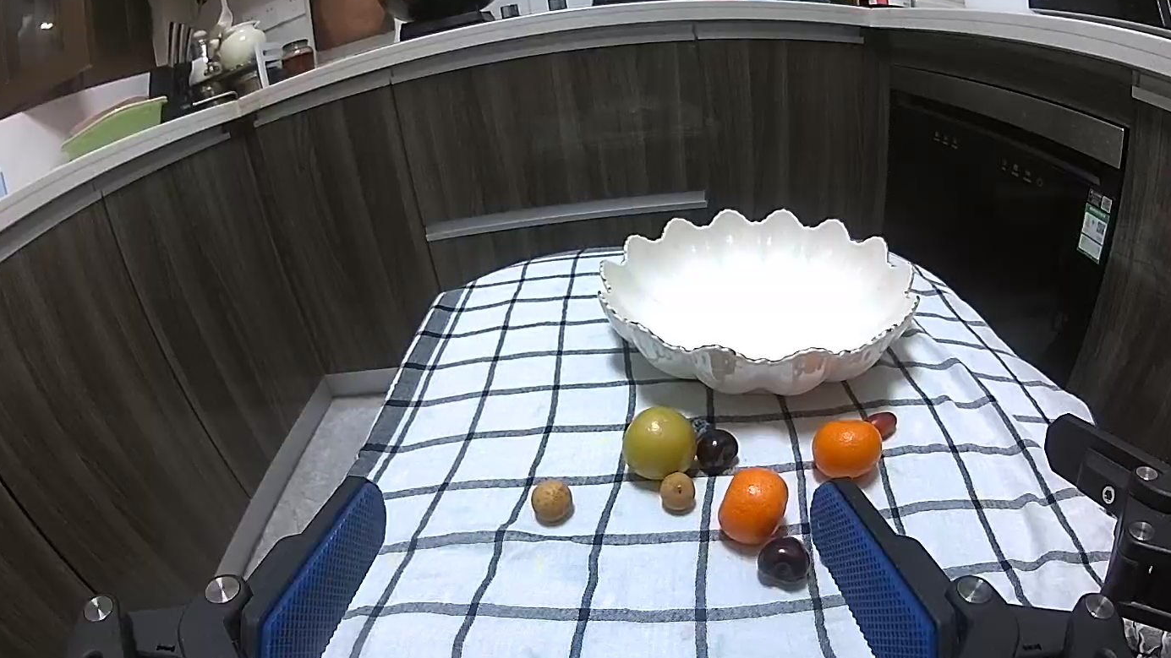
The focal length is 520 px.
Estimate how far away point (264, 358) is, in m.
0.953
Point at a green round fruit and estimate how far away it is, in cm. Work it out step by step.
Pixel: (657, 443)
Edges: (623, 443), (695, 443)
Size in pixels = 695 − 623 = 72 px
True size ≈ 4.5 cm
Distance = focal length × true size / size in pixels = 520 × 4.5 / 72 = 32.5 cm
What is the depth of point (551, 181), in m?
0.985
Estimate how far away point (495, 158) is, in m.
0.954
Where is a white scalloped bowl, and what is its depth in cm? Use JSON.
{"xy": [779, 305], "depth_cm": 49.0}
